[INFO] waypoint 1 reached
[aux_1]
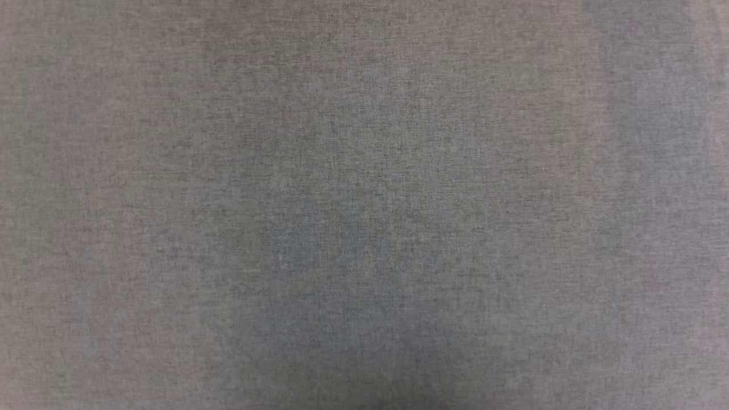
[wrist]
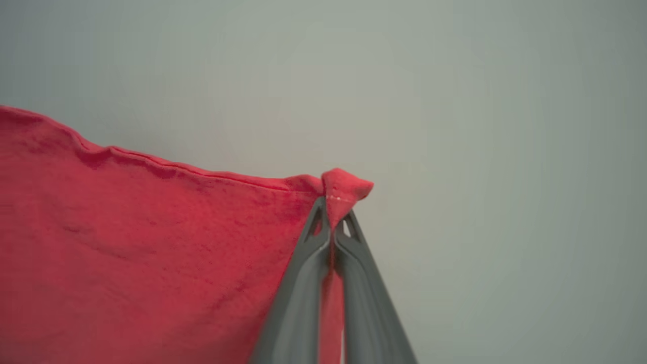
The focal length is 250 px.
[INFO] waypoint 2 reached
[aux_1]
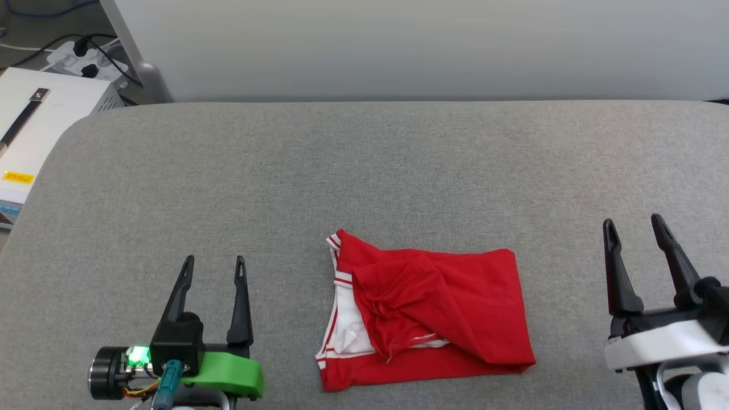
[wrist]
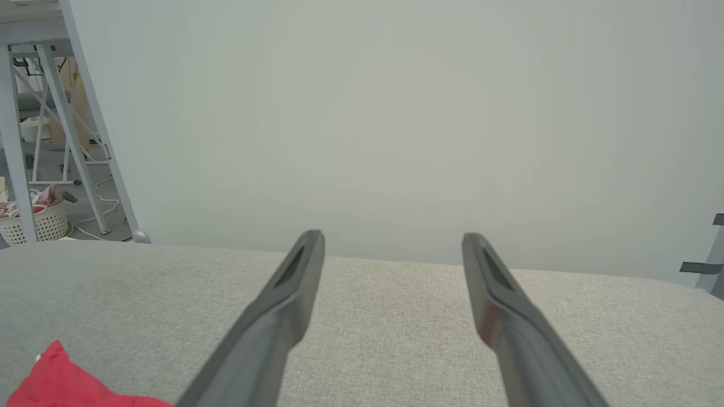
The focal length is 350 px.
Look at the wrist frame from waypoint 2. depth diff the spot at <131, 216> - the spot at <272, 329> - 31.6 in
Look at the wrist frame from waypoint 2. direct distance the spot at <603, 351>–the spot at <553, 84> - 15.1 in
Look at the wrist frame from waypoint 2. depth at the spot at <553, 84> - 20.1 in
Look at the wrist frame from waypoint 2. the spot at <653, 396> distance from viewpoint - 10.0 in
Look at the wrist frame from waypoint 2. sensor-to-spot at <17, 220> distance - 54.8 in
